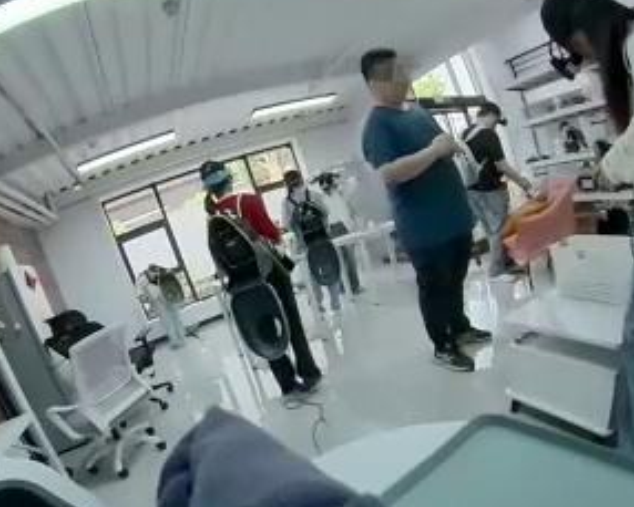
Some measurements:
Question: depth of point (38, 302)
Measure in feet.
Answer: 6.3 feet

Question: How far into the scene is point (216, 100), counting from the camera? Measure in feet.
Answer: 12.2 feet

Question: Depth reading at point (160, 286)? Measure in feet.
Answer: 12.3 feet

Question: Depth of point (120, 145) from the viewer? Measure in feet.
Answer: 11.9 feet

